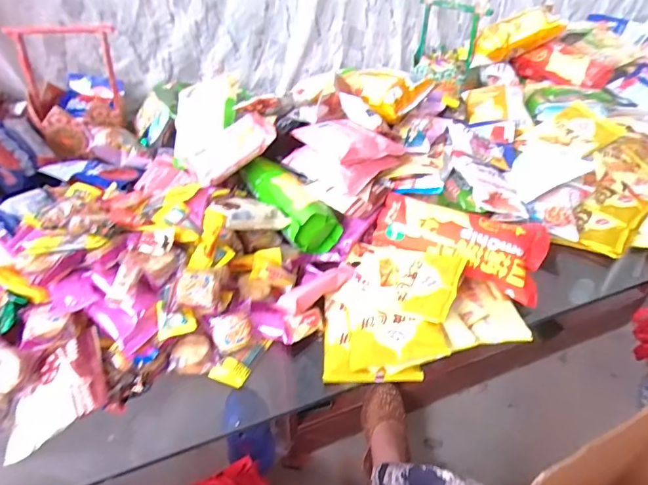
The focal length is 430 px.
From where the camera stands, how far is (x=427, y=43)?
1102 mm

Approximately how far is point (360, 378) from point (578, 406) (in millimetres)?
841

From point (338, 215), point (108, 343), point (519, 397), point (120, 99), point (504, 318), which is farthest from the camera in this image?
point (519, 397)

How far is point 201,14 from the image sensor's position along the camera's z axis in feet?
2.951

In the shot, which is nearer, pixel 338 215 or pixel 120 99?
pixel 338 215

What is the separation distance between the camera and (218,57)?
3.153 feet

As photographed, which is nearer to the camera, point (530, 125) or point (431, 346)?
point (431, 346)

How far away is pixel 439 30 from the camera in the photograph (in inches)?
43.31

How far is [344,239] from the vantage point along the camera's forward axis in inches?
23.44

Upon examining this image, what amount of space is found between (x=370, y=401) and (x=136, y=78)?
2.763 feet

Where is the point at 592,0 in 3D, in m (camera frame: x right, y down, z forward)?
(0.745, -0.672, 1.195)

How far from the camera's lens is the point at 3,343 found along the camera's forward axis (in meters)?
0.446

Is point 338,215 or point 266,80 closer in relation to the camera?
point 338,215

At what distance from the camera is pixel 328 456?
87.1 centimetres

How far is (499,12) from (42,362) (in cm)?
123.6

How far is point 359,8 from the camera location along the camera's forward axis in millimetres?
1004

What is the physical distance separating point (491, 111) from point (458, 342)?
20.09 inches

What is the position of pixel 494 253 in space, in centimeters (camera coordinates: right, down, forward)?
(20.8, 1.4, 52.4)

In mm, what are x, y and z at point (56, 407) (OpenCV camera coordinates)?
(-259, 159, 416)

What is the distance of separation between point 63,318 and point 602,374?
112.4cm

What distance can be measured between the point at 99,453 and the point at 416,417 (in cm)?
66.4

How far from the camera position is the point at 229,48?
952mm

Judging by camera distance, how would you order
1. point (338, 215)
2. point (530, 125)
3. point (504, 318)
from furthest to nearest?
1. point (530, 125)
2. point (338, 215)
3. point (504, 318)
